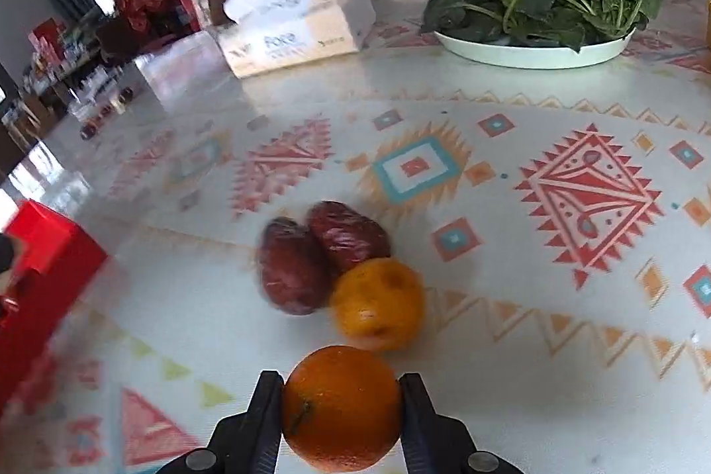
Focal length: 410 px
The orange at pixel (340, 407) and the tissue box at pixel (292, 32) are 346 mm apart.
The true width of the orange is 32 mm.
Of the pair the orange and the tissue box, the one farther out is the tissue box.
